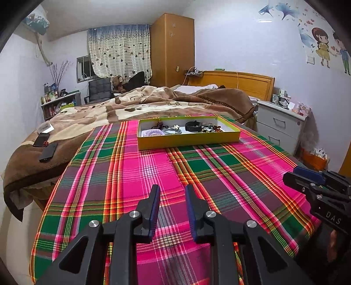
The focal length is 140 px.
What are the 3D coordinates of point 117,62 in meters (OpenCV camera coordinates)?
(-1.113, -1.781, 2.041)

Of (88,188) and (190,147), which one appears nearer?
(88,188)

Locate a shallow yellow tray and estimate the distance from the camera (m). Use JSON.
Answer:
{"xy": [188, 139], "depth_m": 0.326}

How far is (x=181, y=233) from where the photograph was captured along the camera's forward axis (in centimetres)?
14.2

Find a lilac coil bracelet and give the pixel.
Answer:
[153, 132]

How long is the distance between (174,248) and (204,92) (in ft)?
4.291

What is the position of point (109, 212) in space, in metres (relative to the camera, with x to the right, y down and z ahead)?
(-0.092, 0.084, 0.162)

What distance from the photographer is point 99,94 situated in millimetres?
2072

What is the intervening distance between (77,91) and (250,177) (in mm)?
2896

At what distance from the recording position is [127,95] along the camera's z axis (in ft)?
4.565

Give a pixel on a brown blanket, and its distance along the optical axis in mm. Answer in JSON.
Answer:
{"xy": [131, 110], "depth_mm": 878}

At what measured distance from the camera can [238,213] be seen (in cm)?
16.2

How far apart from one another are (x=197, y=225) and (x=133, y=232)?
0.036 meters

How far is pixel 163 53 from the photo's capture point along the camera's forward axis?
1.754 metres

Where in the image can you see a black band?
(193,126)

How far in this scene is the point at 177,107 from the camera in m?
0.960

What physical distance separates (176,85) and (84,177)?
2177 millimetres

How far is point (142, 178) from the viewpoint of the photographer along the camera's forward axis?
0.760 feet

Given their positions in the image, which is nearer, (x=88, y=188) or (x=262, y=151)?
(x=88, y=188)

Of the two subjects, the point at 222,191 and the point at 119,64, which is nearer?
the point at 222,191

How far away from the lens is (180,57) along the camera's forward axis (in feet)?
5.965
